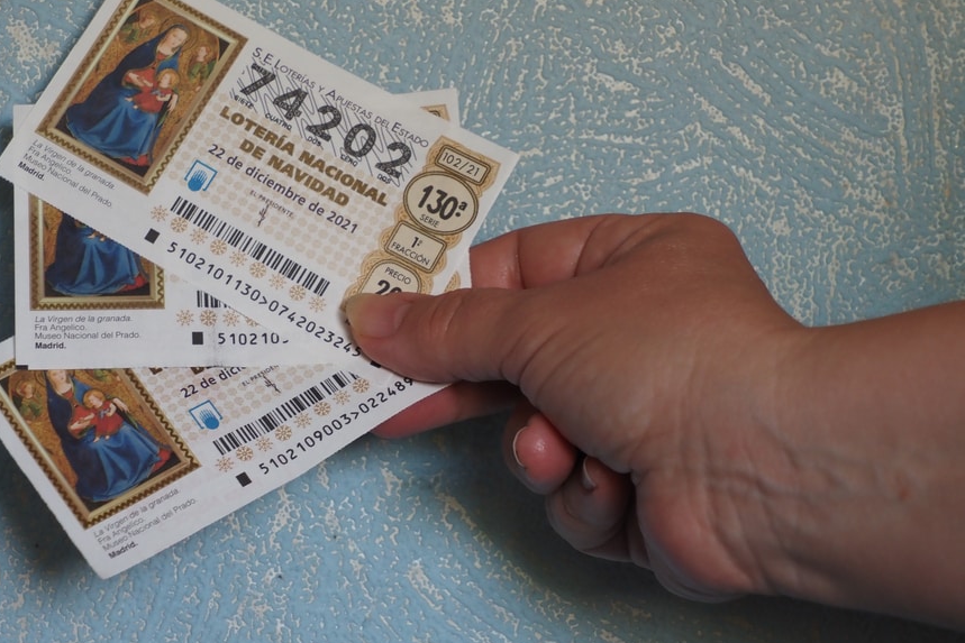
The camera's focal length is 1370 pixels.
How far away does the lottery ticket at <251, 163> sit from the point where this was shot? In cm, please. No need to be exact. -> 38 centimetres.
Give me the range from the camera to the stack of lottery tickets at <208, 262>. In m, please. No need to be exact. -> 0.38 metres.
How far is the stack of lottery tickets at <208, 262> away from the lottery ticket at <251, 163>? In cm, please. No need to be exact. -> 3 centimetres.
